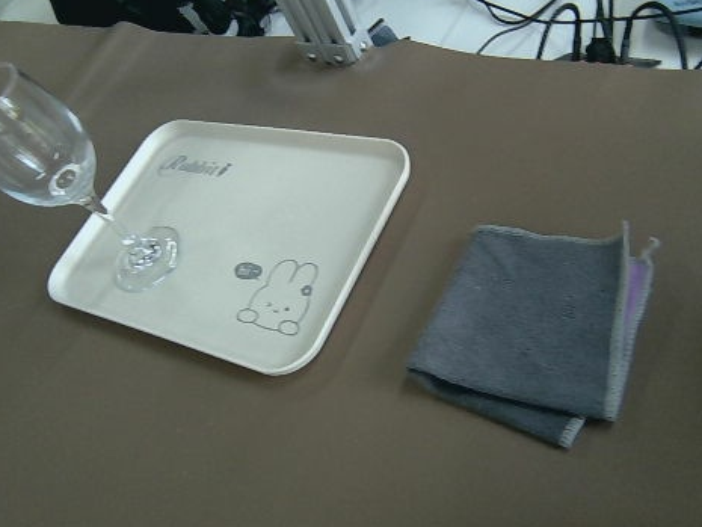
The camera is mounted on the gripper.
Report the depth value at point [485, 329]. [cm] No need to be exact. 43
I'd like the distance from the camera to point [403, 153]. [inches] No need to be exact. 22
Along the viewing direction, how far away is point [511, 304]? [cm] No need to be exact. 44
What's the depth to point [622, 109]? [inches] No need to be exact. 20
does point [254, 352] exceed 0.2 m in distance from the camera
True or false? True
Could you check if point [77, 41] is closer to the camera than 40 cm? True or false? False
